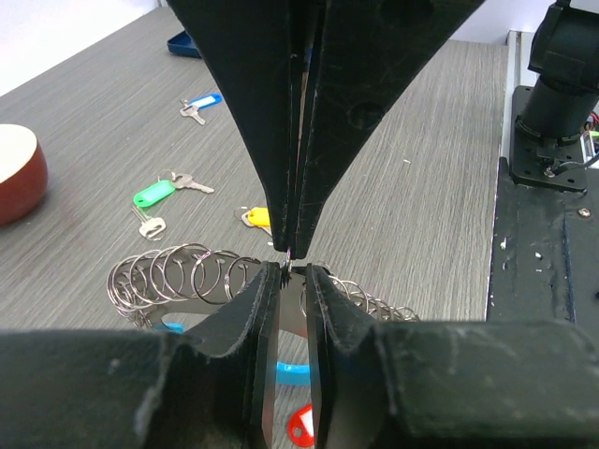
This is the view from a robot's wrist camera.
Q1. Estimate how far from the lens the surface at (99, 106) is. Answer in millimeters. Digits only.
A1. 522

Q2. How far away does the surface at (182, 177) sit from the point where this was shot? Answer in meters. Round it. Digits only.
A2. 0.41

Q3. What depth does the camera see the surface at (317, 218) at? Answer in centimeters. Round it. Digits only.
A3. 13

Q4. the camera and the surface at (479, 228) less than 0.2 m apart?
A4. no

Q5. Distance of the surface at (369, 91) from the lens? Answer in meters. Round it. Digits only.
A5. 0.08

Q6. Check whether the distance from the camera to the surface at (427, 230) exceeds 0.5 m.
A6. no

